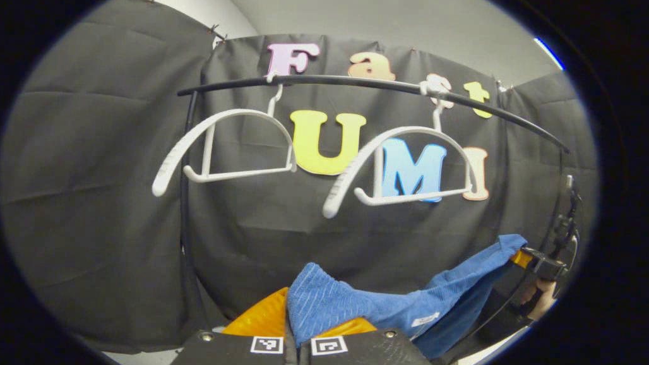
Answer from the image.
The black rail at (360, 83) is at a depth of 29.2 centimetres.
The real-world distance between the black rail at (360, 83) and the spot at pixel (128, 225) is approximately 97.9 centimetres.
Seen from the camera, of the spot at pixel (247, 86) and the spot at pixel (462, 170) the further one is the spot at pixel (462, 170).
